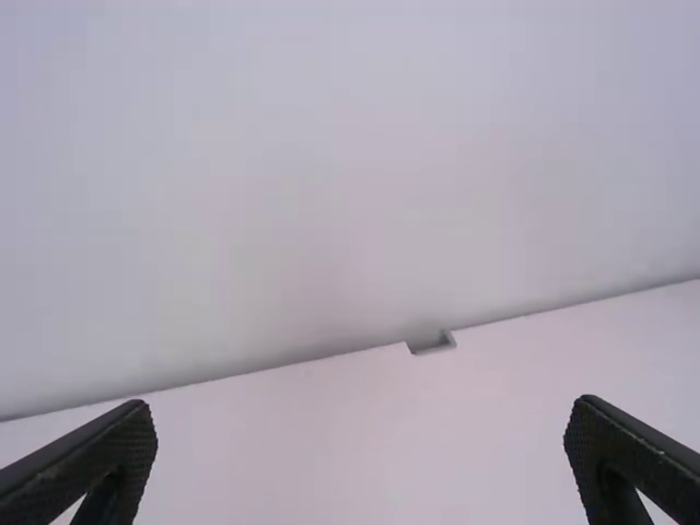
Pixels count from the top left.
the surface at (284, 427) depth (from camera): 50.2 centimeters
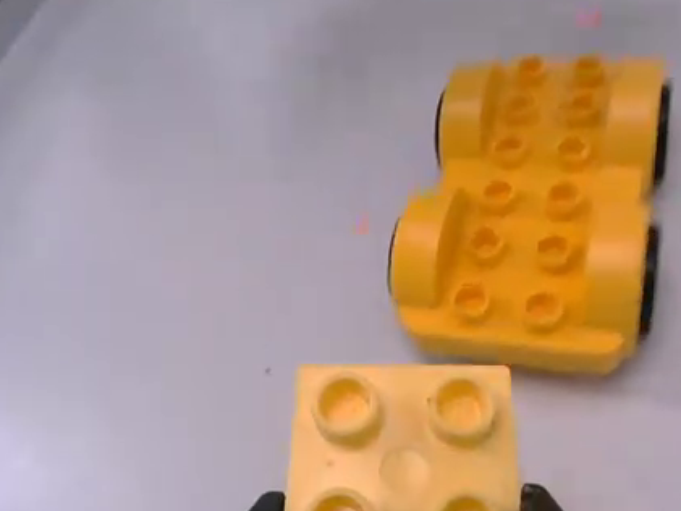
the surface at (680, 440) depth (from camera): 12.9 centimeters
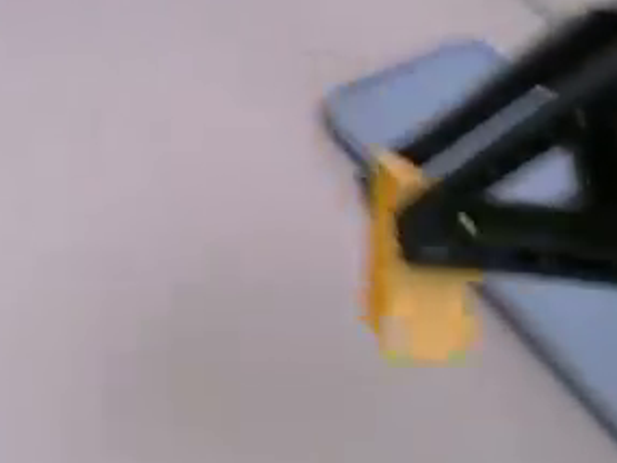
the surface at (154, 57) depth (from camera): 51.1 centimeters
